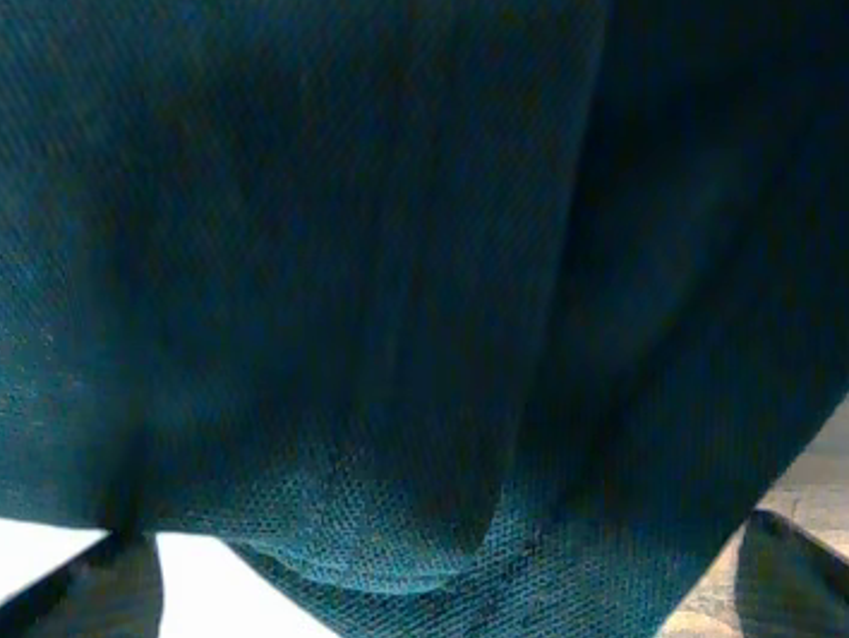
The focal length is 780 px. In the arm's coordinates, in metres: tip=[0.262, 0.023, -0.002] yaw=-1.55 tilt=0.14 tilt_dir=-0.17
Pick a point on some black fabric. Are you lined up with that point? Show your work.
Black fabric: at (341, 217)
Going straight down, the gripper lands at: (441, 553)
Gap right in the picture ≈ -0.011 m
Gap up in the picture ≈ 0.044 m
Picture right, in the arm's axes = (cos(yaw), sin(yaw)) = (cos(-1.55), sin(-1.55)) = (0.021, -1.000)
Picture up, in the arm's axes = (-sin(yaw), cos(yaw)) = (1.000, 0.021)
Move = gap right · picture right + gap up · picture up = -0.011 · (0.021, -1.000) + 0.044 · (1.000, 0.021) = (0.044, 0.012) m
Target = tip + move = (0.262, 0.023) + (0.044, 0.012) = (0.306, 0.035) m
Distance to move = √(0.044² + 0.012²) = 0.046 m
Lined up (within 0.02 m)? 0.046 ≥ 0.02, so no
